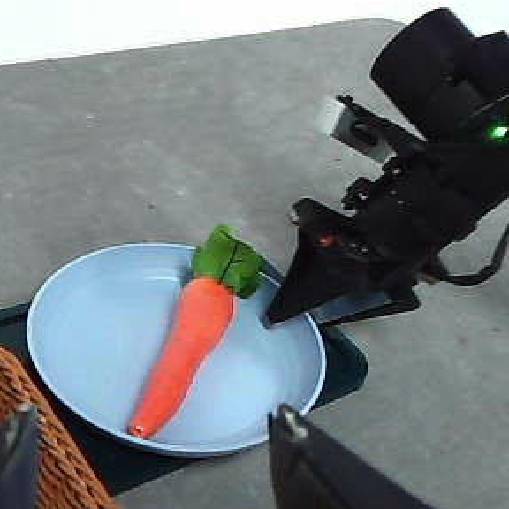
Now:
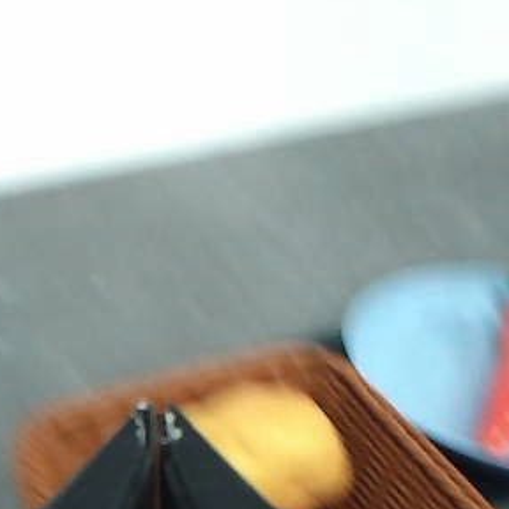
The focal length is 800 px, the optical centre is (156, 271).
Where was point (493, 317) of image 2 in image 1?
[175, 289]
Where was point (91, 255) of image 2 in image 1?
out of view
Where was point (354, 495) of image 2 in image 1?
hidden
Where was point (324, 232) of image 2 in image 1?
[32, 185]
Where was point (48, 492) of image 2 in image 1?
out of view
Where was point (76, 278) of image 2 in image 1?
out of view
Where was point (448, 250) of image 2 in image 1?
[148, 212]
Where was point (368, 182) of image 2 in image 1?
[86, 130]
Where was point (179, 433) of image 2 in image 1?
on the gripper
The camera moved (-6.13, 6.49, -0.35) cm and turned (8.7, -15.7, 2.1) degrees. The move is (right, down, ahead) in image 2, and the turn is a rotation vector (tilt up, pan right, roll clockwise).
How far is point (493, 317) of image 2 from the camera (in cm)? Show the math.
In image 1: (175, 289)
Lens distortion: small
With the camera's turn undone = (175, 289) rotated by (-8.7, 15.7, -2.1) degrees = (407, 411)
Shift in y = 411 − 317 = 94 px
Pixels from centre = 411 − 271 = 140 px
Depth = (focal length × move down − pixels from centre × move ahead) ÷ shift = (800 × 6.49 − 140 × (-0.35)) ÷ 94 = (5192 − (-49)) ÷ 94 = 5241 ÷ 94 = 55.8 cm
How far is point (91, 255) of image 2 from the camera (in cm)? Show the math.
In image 1: out of view, so can't triangulate
Depth ≈ 66.1 cm
